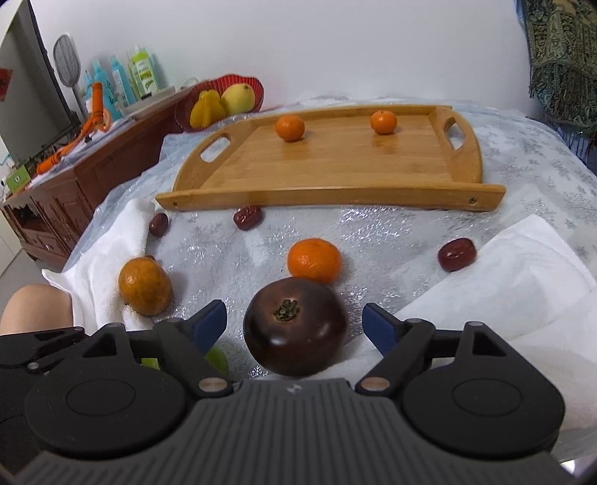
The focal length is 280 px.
Looking through the camera, the wooden tray at x=335, y=164 is about 12.1 inches away.
Of the dark tomato at x=296, y=325 and the spot at pixel x=263, y=127, the camera is closer to the dark tomato at x=296, y=325.
Of the spot at pixel x=324, y=116 and the spot at pixel x=252, y=264, the one nearer the lens is the spot at pixel x=252, y=264.
The range from the camera to the spot at pixel x=356, y=151 is 12.7 inches.
In the real scene, the wooden tray at x=335, y=164 and the spot at pixel x=308, y=299 are separated by 8.2 inches, point to point.
Judging by eye, the spot at pixel x=308, y=299 is 5.6 inches from the camera.
